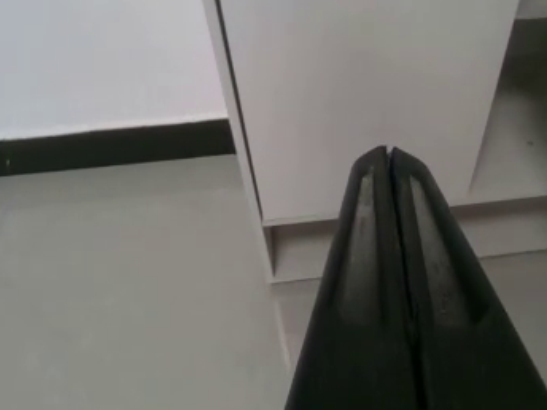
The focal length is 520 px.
Okay, the spot at [172, 51] versus the spot at [180, 172]: which one's closer to the camera?
The spot at [172, 51].
Between the spot at [123, 175] and the spot at [544, 328], what's the distance?
574 millimetres.
How much is the distance from the spot at [288, 239] to the spot at [88, 150]?
298 millimetres.
The spot at [88, 150] and the spot at [511, 174]: which one is nearer to the camera?
The spot at [511, 174].
Please compare the spot at [123, 175] and the spot at [544, 328] and say which is nearer to the camera.
The spot at [544, 328].
